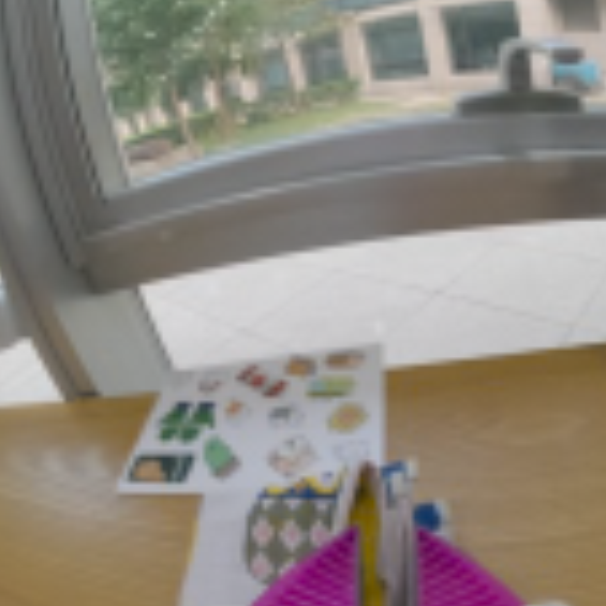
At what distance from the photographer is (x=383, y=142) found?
375mm

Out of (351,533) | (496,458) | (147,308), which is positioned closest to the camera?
(351,533)

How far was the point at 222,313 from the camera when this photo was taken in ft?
2.055

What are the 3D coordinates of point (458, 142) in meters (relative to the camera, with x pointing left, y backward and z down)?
(-0.124, -0.360, -0.137)

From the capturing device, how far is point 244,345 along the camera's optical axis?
2.115 ft

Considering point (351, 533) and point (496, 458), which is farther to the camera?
point (496, 458)

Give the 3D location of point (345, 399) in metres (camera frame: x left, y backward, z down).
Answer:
(-0.032, -0.355, 0.074)

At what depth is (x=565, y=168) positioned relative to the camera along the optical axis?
32.8cm

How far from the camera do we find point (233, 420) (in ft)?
1.210

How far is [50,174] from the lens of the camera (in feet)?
1.339

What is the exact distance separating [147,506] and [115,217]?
27.8 centimetres

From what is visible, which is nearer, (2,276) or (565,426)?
(565,426)

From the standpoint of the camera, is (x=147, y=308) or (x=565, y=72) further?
(x=147, y=308)

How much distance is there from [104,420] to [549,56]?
52.7cm

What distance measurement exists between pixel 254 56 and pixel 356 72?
94 millimetres

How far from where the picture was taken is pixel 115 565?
26.8cm

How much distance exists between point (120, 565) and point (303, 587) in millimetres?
230

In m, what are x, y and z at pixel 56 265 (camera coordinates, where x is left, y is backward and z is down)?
(0.257, -0.436, -0.044)

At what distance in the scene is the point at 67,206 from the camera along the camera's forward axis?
0.429 m

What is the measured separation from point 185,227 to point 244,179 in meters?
0.068

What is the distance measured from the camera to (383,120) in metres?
0.389

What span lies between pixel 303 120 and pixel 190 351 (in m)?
0.378

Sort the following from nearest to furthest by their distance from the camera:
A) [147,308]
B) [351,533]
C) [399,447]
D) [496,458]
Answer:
[351,533] < [496,458] < [399,447] < [147,308]
